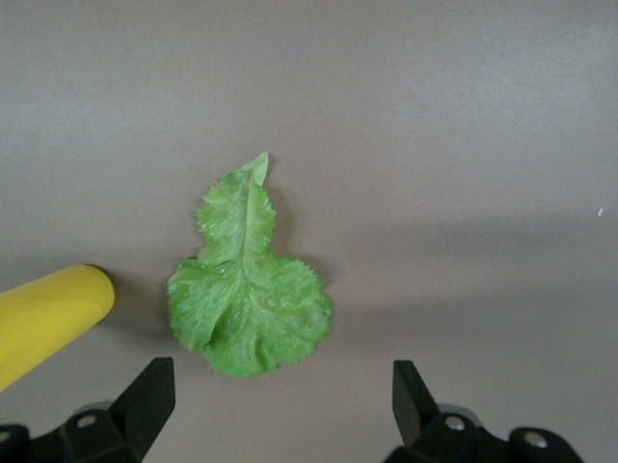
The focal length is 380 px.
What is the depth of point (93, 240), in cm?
28.4
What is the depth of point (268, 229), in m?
0.26
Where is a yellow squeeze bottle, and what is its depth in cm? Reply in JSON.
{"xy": [43, 318], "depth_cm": 21.3}
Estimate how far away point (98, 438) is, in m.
0.10
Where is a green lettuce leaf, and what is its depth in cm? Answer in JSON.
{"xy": [248, 294], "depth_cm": 27.8}
